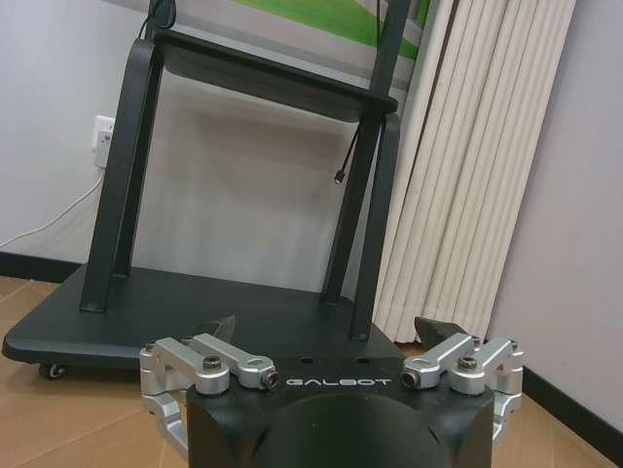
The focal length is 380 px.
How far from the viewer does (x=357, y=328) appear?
2.657 ft

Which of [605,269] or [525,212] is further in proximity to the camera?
[525,212]

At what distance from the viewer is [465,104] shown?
0.947 metres

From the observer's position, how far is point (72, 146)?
91.6 cm

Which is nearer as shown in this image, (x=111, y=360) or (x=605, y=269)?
(x=111, y=360)

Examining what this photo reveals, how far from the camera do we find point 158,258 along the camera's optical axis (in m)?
1.003

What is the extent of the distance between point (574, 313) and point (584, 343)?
0.225 ft

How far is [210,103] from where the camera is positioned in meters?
0.959

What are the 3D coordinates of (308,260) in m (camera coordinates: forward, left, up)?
(1.091, -0.005, -0.068)

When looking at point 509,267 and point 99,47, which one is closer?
point 99,47

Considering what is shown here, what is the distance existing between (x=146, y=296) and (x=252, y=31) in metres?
0.689

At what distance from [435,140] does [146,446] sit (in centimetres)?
86.8

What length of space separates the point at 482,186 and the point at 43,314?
1.006 meters

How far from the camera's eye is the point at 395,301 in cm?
99.7

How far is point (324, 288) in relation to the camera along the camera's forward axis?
1016mm

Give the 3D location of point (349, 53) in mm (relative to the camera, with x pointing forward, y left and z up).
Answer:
(1008, -116, 490)

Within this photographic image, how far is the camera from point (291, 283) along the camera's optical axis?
1.091 metres
